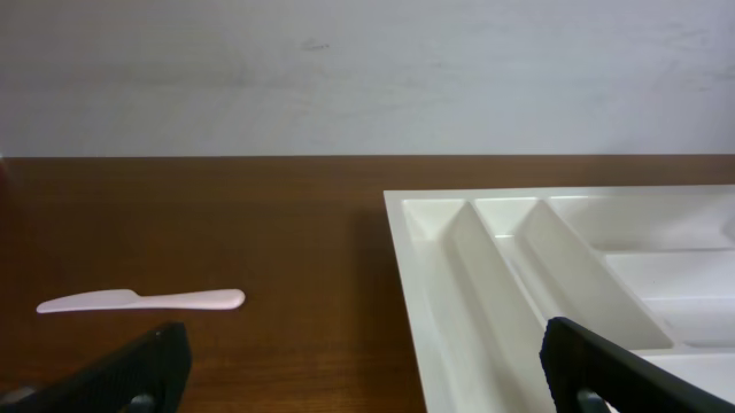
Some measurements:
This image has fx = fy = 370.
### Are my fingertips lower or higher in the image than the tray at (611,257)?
lower

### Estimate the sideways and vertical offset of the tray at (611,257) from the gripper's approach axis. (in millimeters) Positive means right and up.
[218, -114]

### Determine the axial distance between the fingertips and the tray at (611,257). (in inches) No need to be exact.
8

